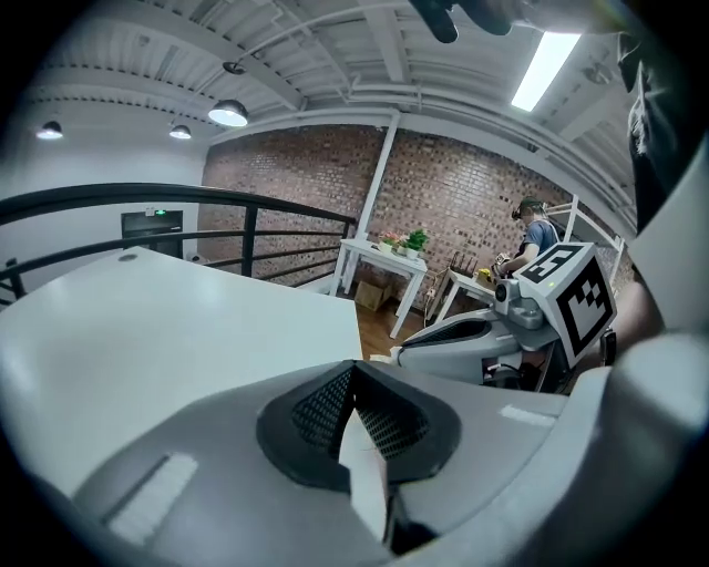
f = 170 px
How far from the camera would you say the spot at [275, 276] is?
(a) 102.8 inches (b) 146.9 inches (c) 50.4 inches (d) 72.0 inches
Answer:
c
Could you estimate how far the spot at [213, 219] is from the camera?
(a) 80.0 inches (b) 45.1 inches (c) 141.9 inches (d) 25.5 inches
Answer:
c
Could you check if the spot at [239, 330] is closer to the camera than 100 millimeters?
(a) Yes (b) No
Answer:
b
